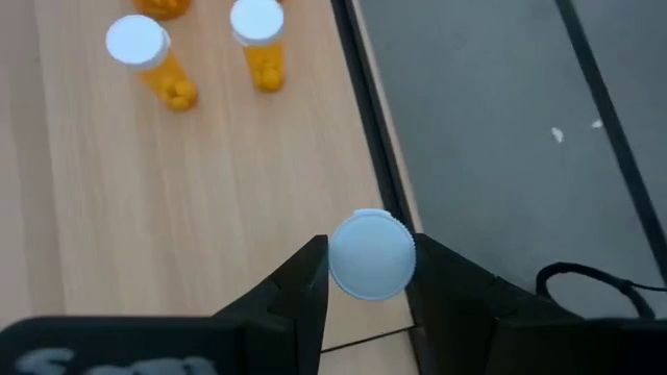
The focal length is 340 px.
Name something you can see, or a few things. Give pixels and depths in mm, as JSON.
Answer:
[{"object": "white-capped bottle", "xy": [371, 255], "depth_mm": 99}]

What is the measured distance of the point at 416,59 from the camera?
4.042 feet

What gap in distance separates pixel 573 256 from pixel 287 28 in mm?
1291

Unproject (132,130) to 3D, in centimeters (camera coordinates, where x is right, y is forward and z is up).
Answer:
(-12.7, 20.9, 3.6)

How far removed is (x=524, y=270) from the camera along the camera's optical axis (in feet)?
3.660

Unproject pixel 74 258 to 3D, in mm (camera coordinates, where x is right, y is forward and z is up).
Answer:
(-151, 193, -41)

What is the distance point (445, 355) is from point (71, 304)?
0.682 ft

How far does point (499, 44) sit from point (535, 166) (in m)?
0.487

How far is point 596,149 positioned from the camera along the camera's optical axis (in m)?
1.230

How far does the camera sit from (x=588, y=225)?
3.831ft

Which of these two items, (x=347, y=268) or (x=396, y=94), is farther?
(x=396, y=94)

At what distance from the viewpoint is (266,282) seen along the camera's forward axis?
0.071m

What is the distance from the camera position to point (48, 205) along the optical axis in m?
0.239

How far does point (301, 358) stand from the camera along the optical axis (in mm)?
65

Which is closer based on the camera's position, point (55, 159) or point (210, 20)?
point (55, 159)

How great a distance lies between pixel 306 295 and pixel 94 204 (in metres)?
0.192

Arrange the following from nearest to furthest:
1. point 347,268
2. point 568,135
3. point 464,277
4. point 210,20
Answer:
point 464,277 < point 347,268 < point 210,20 < point 568,135

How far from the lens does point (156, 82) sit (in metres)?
0.178
